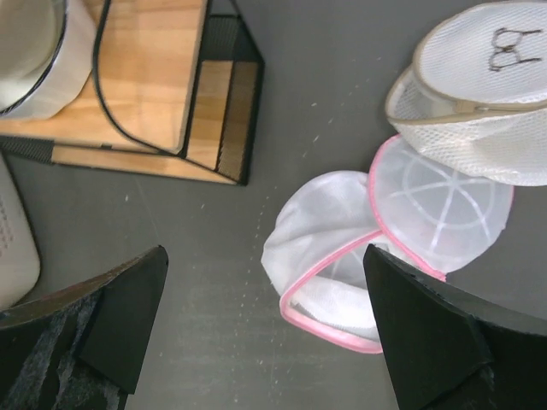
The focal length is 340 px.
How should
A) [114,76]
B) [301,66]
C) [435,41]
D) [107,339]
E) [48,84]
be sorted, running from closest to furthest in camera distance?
1. [107,339]
2. [48,84]
3. [114,76]
4. [435,41]
5. [301,66]

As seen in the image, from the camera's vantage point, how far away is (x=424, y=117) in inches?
12.91

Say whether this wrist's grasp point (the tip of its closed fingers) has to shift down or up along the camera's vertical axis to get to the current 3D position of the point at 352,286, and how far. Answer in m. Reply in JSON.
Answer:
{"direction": "down", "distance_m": 0.064}

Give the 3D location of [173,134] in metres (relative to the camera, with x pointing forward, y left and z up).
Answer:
(0.254, 0.076, 0.056)

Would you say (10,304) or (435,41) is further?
(10,304)

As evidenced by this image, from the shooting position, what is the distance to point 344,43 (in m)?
0.401

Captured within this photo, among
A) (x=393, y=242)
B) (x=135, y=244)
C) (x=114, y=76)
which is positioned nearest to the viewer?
(x=114, y=76)

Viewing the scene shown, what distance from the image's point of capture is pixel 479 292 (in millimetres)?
349

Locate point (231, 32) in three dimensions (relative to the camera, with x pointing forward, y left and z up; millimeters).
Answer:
(400, 51, 210)

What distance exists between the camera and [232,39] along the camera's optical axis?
403mm

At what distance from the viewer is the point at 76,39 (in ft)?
0.806

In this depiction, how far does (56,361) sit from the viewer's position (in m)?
0.072

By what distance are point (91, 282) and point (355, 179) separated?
0.949 ft

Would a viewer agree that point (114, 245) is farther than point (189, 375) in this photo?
Yes

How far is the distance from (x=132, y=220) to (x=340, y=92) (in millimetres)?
316

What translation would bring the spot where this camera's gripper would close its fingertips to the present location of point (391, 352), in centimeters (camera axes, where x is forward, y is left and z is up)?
(-3.0, -4.6, -3.1)

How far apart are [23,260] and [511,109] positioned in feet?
1.921

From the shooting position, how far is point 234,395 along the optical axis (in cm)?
40.3

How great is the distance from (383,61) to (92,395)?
1.354 ft

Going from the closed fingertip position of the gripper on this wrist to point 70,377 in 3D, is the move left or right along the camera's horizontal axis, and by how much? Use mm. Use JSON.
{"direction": "left", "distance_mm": 44}

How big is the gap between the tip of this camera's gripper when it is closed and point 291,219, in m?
0.208

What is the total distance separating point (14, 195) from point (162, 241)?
0.244m

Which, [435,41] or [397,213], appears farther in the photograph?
[435,41]

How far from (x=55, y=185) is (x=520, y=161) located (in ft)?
1.885

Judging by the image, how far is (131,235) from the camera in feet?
1.474

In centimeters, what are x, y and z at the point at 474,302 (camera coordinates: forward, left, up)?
(8.7, -5.3, -2.5)

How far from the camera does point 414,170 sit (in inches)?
13.12
